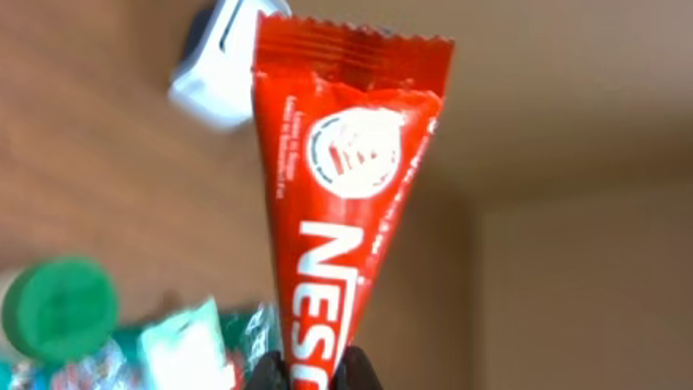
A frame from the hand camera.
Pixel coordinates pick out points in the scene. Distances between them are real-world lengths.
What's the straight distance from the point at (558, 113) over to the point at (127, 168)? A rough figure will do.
Approximately 0.63 m.
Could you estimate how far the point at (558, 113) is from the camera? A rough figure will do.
Approximately 0.80 m.
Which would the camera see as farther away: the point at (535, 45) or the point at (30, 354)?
The point at (535, 45).
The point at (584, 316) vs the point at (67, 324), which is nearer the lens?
The point at (67, 324).
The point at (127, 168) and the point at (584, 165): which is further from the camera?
The point at (584, 165).
